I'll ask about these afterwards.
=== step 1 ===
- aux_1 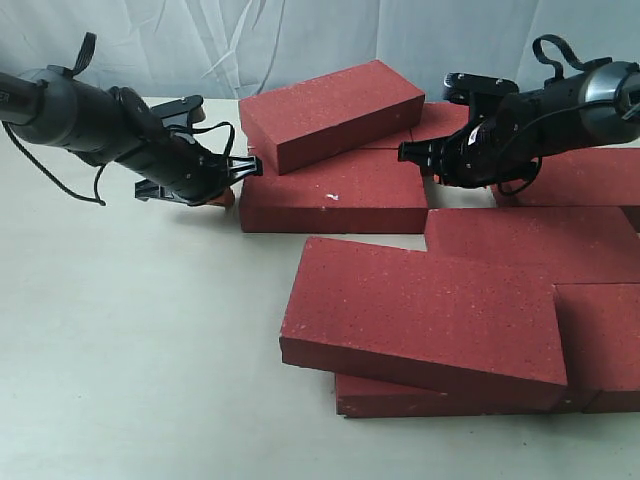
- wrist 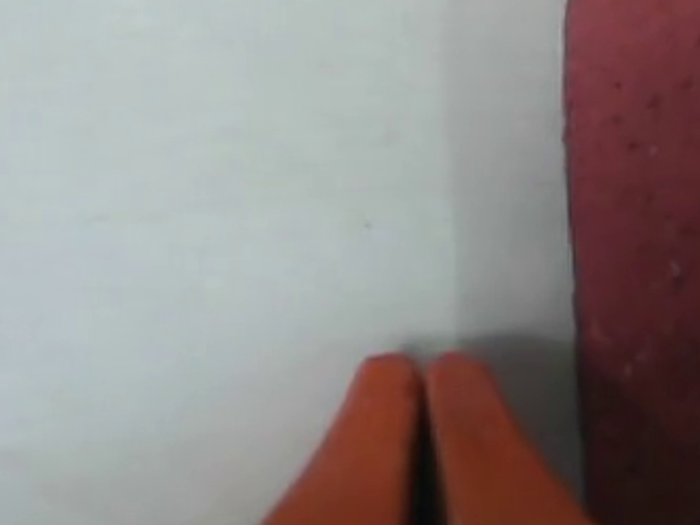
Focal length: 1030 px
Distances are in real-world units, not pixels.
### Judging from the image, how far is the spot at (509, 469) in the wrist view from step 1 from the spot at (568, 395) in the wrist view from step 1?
Roughly 5.0 centimeters.

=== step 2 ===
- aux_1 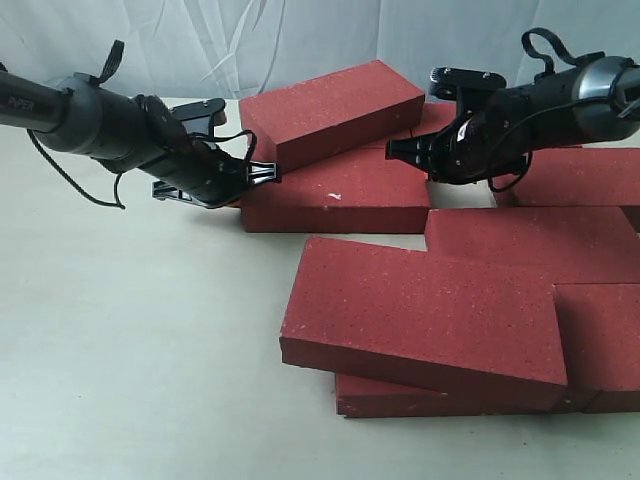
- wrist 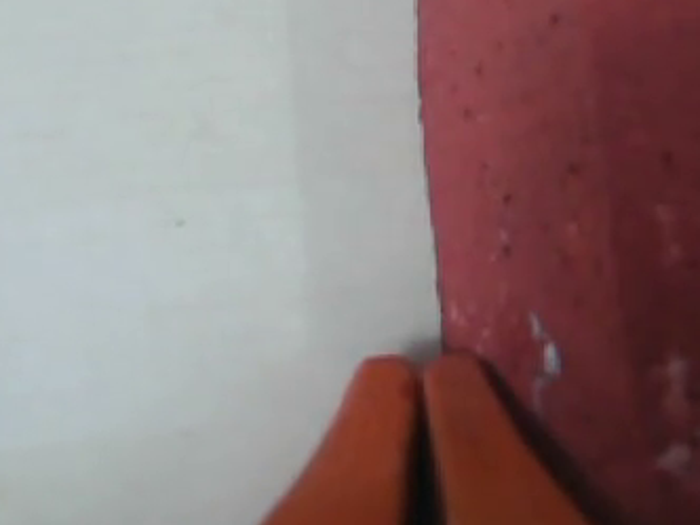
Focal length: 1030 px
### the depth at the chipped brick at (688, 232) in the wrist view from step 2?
Roughly 9.0 centimeters.

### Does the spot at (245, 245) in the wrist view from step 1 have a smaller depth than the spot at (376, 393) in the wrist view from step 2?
No.

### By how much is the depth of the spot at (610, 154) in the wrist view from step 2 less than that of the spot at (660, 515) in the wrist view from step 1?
3.0 centimeters.

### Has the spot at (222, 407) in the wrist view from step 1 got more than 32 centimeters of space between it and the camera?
No.

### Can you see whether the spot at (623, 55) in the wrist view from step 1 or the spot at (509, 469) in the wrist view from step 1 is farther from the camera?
The spot at (623, 55) in the wrist view from step 1.

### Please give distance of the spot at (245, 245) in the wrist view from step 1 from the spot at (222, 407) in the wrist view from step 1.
Roughly 1.9 centimeters.

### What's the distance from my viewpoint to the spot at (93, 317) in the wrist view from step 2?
Roughly 12.5 centimeters.

